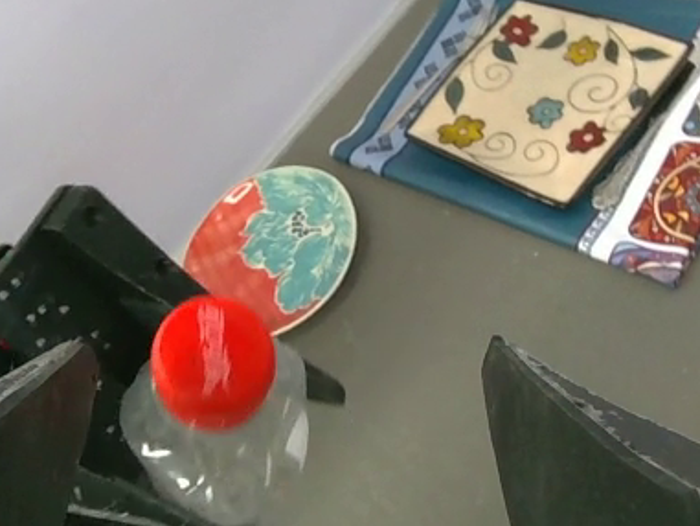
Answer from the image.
the bottle near (215, 411) side-to-side offset from the jaws (cm; positive means right) = -1.8
the red cap side-to-side offset from the jaws (cm; count right as positive) = -1.9
the red cap along-axis offset from the gripper tips (cm) = 1.3
